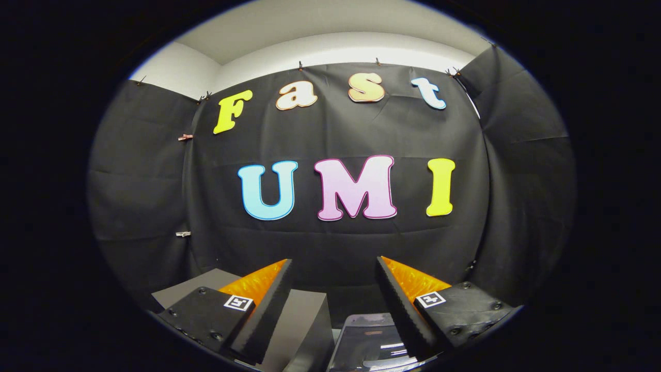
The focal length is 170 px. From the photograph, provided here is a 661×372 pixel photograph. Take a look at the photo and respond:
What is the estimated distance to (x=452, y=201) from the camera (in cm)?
67.4

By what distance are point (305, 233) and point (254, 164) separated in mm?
472

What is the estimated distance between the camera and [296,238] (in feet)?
2.46

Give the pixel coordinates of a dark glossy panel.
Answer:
(370, 343)

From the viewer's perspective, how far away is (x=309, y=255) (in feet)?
2.44

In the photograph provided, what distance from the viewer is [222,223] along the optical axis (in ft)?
2.60

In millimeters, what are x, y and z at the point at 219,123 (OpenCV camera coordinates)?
(-746, -483, 795)

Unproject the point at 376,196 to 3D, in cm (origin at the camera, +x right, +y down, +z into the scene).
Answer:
(18.1, 3.8, 71.4)

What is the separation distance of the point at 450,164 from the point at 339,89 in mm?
736

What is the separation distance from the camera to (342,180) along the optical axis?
73.1 centimetres

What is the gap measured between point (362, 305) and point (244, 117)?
4.705 ft

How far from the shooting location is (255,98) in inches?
31.02

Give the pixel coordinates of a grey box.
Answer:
(304,320)

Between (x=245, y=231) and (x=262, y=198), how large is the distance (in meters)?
0.24

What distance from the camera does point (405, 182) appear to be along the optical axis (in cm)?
70.4

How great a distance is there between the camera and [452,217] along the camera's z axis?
670mm
